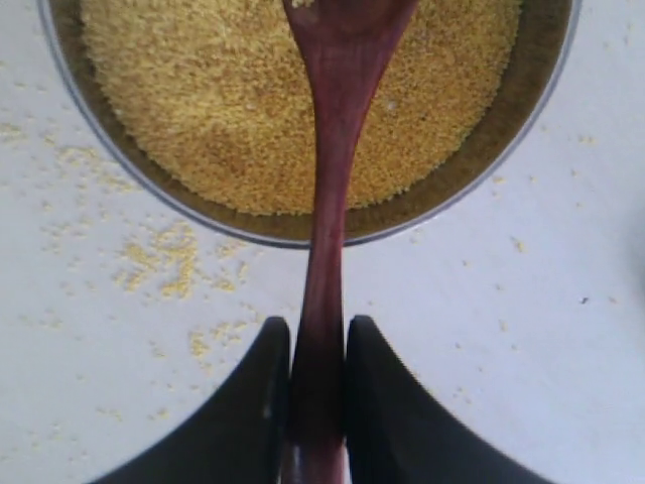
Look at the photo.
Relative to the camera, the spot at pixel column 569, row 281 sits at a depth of 211 mm.
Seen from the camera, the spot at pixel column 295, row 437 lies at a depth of 100 mm.
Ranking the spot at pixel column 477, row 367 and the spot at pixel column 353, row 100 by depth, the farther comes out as the spot at pixel column 477, row 367.
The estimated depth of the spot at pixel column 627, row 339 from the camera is 216 mm.
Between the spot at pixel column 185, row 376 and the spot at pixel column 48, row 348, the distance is 61 mm.
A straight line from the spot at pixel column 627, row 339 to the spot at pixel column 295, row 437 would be 180 mm long.
